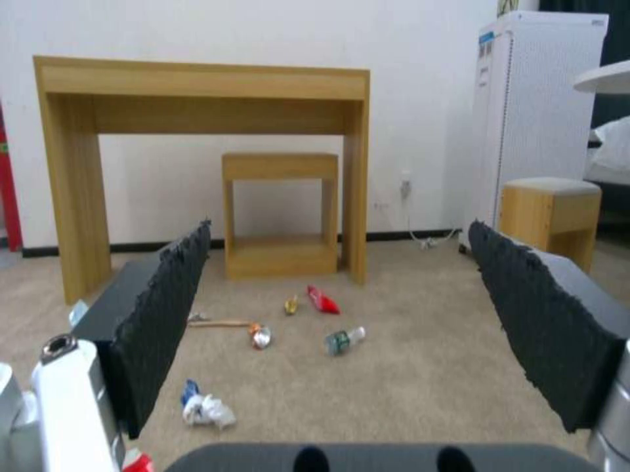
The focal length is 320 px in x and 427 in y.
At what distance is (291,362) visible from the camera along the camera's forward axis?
103.2 centimetres

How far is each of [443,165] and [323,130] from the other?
978 millimetres

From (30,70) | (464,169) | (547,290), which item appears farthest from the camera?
(464,169)

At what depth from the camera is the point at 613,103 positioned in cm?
236.6

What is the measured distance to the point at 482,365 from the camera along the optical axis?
1035 millimetres

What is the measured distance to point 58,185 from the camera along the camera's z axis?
1271 millimetres

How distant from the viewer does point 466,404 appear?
0.886 meters

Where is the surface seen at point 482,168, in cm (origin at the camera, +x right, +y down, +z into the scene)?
(94.5, -29.0, 176.3)

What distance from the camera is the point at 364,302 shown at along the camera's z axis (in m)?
1.413

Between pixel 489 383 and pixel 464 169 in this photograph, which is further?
pixel 464 169

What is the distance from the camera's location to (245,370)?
0.997 metres

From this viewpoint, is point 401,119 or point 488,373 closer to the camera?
point 488,373

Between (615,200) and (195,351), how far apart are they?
10.292ft

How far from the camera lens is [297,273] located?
166.5 cm

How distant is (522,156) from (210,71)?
1.596m

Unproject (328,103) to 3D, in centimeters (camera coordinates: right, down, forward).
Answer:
(7.3, -55.5, 173.4)

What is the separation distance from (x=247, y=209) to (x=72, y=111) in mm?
959
